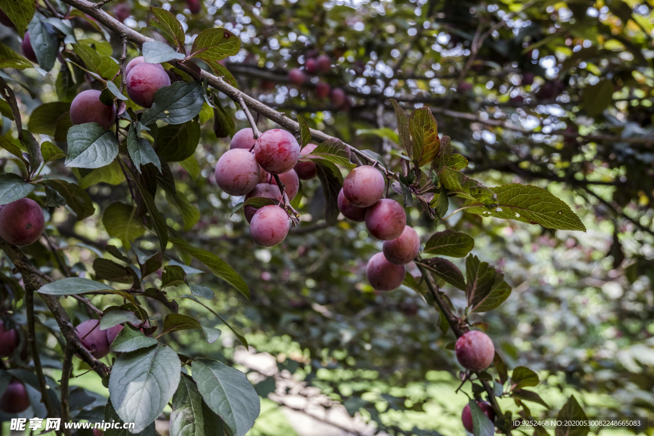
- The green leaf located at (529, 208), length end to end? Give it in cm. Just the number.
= 7.6
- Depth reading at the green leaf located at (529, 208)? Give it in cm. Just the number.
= 32.3
